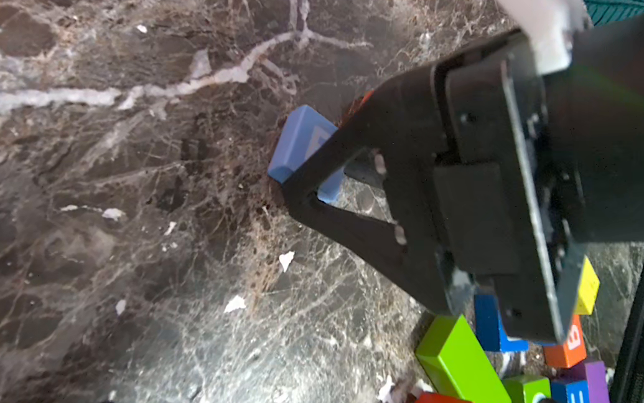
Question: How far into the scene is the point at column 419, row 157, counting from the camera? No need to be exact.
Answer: 10 cm

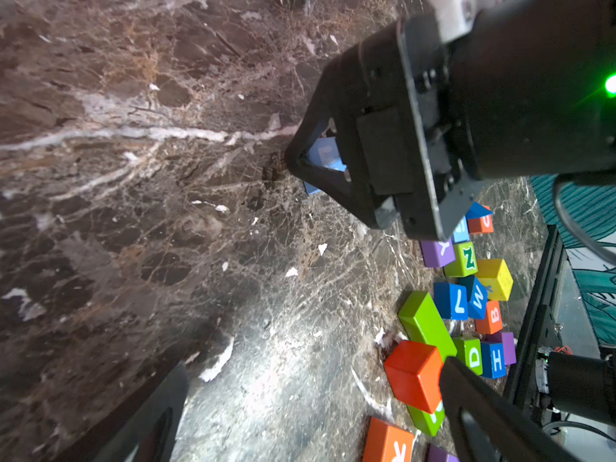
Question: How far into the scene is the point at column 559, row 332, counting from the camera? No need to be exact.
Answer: 38 cm

